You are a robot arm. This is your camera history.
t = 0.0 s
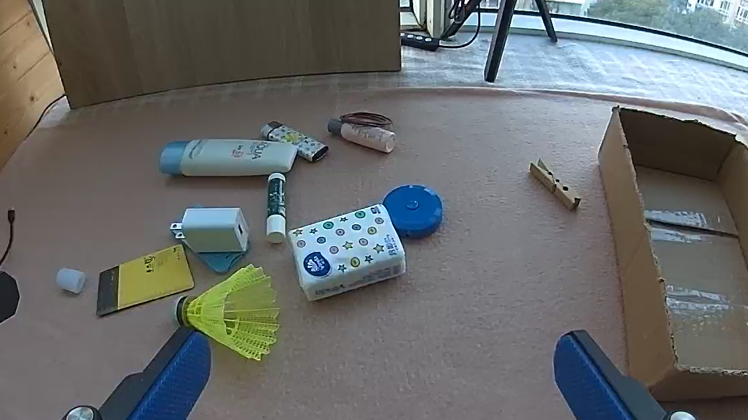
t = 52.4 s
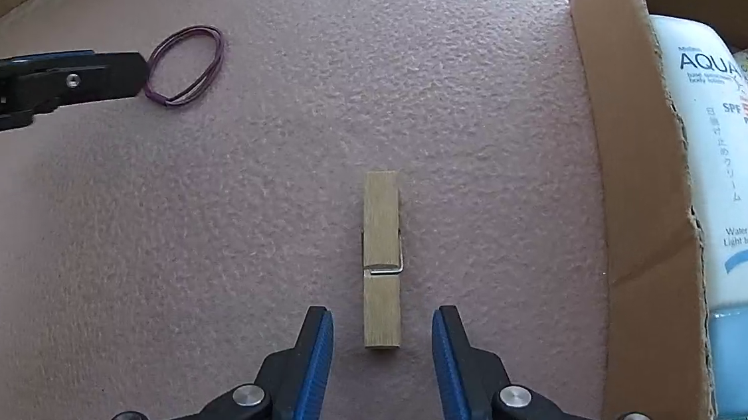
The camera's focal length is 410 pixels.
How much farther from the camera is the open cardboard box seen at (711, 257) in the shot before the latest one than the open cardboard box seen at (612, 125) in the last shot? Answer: 14.6 cm
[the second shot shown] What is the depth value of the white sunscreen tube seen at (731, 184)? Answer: approx. 8.5 cm
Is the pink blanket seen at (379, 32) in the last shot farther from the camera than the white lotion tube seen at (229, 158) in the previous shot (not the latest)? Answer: no
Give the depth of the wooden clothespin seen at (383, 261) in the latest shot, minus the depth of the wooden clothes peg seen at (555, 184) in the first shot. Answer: -19.9 cm
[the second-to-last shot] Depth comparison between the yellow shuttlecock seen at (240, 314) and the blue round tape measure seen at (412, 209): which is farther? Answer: the blue round tape measure
